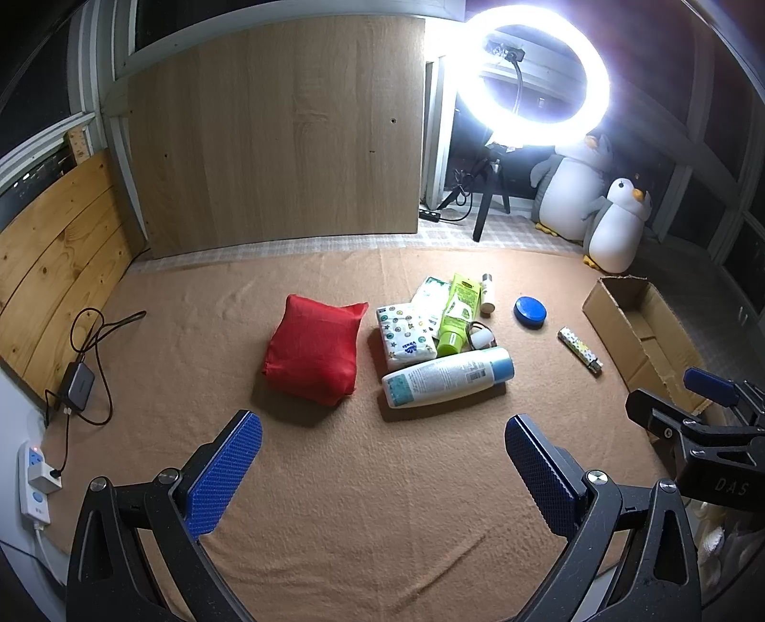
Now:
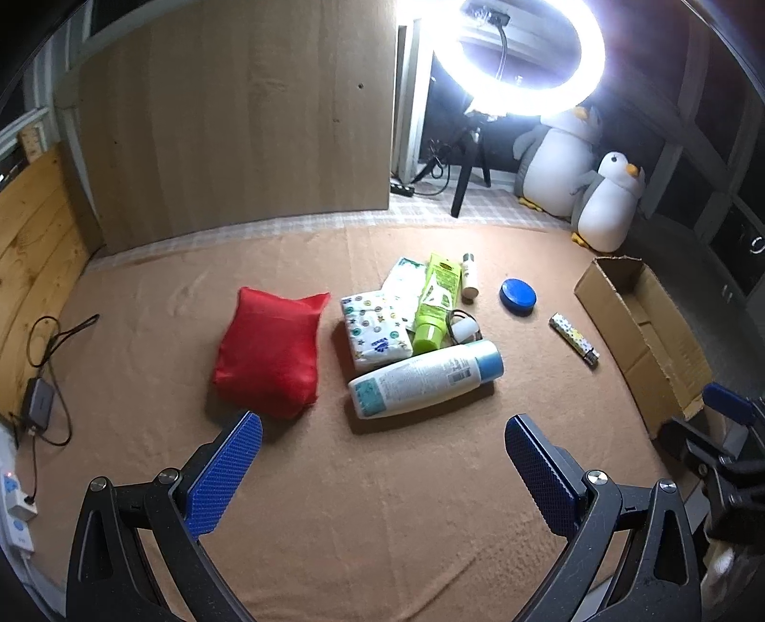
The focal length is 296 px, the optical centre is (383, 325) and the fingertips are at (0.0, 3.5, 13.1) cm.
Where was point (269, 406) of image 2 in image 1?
[314, 394]
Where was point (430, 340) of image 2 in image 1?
[452, 345]
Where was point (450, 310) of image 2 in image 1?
[470, 322]
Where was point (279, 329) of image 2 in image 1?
[325, 330]
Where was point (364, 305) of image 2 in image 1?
[396, 314]
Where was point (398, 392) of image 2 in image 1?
[424, 386]
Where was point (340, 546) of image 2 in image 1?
[367, 517]
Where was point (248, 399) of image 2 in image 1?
[295, 388]
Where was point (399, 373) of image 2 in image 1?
[425, 371]
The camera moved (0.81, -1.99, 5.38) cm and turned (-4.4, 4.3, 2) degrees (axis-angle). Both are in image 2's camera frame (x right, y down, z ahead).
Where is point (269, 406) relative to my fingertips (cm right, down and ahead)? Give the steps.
Same point in image 1: (314, 394)
Lens distortion: too large to triangulate
Depth by eye ~ 23.7 cm
Right of the camera ~ -9.9 cm
Down from the camera ~ 7.1 cm
Offset = (right, down, depth) - fingertips = (-9.9, 7.1, 23.7) - (0.0, 3.5, 13.1) = (-9.9, 3.6, 10.6) cm
Between the fingers? no
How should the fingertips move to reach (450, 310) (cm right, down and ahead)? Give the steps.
Same point in image 1: (470, 322)
Lens distortion: small
Without the rotation = (470, 322) rotated by (4.4, -4.3, -2) degrees = (446, 297)
Disparity in y = 297 - 310 = -13 px
Pixels from centre = 297 - 325 = -28 px
Depth = (focal length * move down - pixels from centre * move ahead) / disparity = (296 * (-1.99) - (-28) * 5.38) / (-13) = (-589.04 - (-150.64)) / (-13) = -438.4 / (-13) = 33.7 cm
Right of the camera ~ 7.8 cm
Down from the camera ~ -1.7 cm
Offset = (right, down, depth) - fingertips = (7.8, -1.7, 33.7) - (0.0, 3.5, 13.1) = (7.8, -5.2, 20.6) cm
Between the fingers? no
